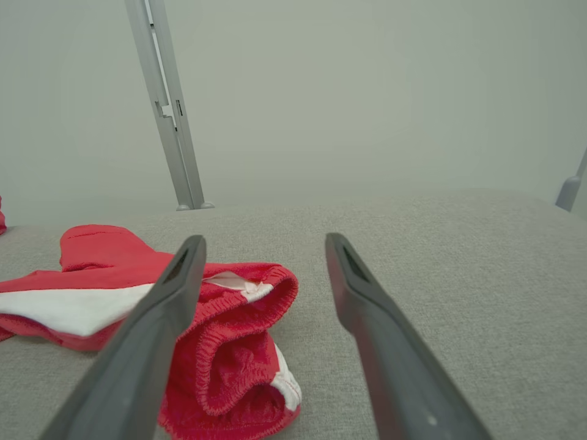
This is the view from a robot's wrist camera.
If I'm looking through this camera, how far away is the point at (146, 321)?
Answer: 6.9 cm
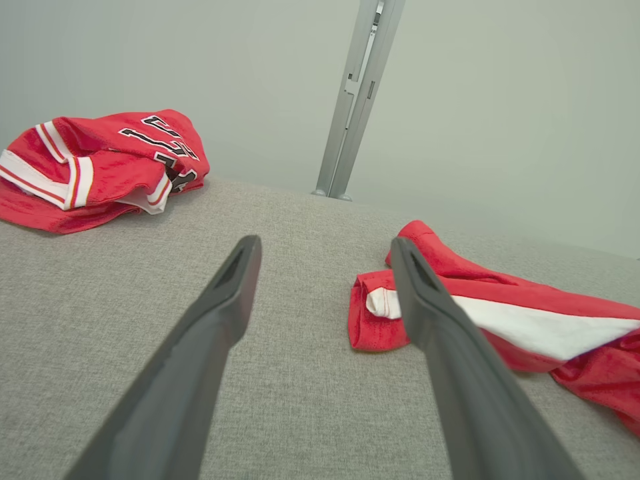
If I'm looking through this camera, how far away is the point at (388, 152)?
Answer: 73.5 cm
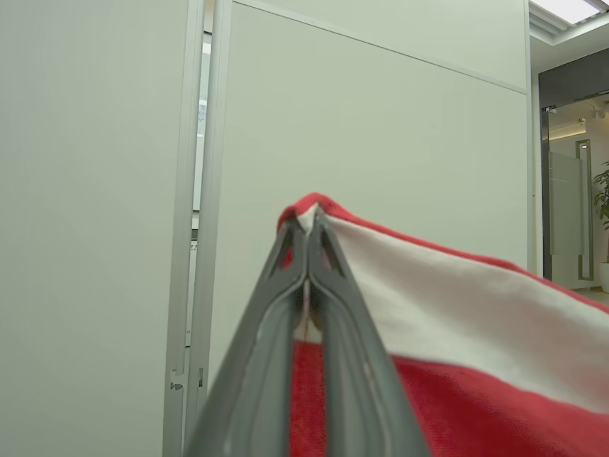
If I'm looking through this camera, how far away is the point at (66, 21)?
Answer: 53.9 cm
